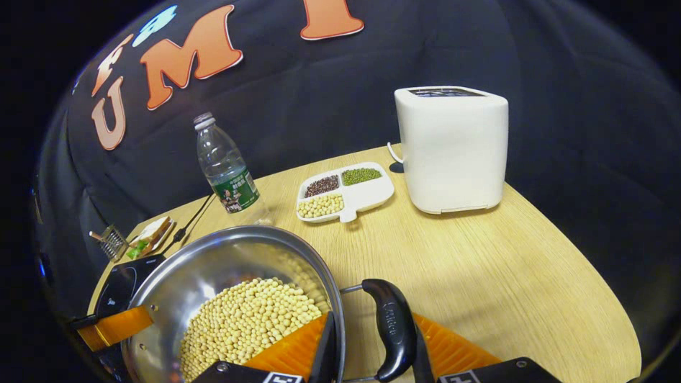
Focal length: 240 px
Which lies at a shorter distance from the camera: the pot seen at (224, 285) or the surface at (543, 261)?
The surface at (543, 261) is closest.
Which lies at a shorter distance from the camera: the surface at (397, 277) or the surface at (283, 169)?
The surface at (397, 277) is closest.
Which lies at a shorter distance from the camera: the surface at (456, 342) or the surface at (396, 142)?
The surface at (456, 342) is closest.
